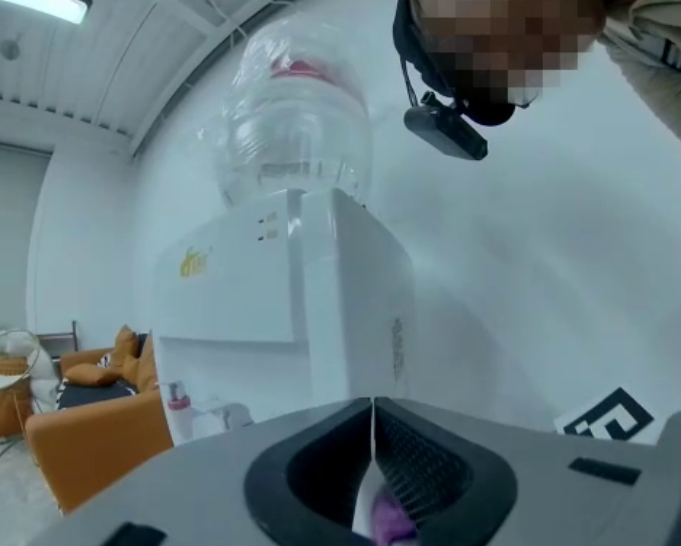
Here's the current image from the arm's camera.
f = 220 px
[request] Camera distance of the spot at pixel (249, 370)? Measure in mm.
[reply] about 194 mm
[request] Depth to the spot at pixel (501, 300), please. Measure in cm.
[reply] about 34.5 cm
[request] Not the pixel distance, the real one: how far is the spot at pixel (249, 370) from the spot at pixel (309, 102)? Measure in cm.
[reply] about 31.0 cm
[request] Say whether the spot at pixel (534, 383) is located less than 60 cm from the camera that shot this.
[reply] yes
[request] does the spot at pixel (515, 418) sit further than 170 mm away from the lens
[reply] yes
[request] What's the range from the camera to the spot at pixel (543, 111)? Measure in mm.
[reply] about 315 mm
